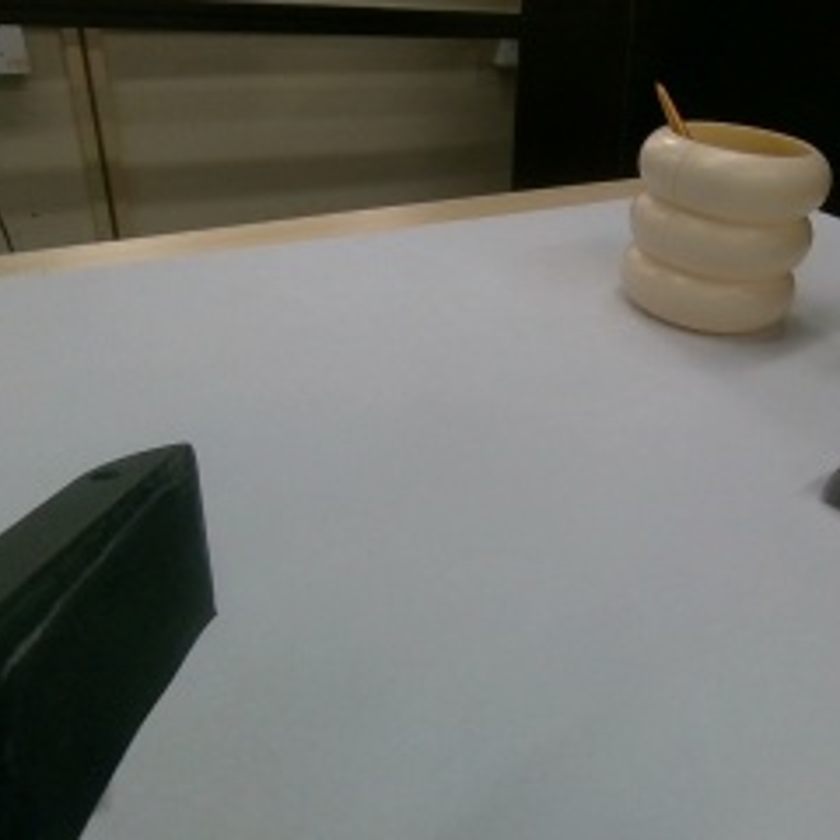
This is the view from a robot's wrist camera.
In an unaltered print of this photo, which half, left or right, should you tell a friend to check for the cream ribbed holder at column 736, row 183? -> Right.
Where should a text box go to avoid covering the cream ribbed holder at column 736, row 183, left or right? -> Left.
